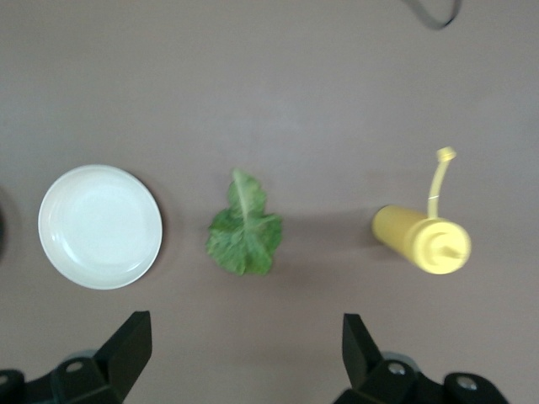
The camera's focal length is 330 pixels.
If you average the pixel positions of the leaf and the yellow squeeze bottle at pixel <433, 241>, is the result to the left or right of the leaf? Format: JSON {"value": "right"}
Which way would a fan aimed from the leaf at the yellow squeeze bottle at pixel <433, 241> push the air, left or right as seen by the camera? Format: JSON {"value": "right"}
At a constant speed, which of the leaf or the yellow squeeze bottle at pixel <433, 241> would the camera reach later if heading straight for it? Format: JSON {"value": "the leaf"}
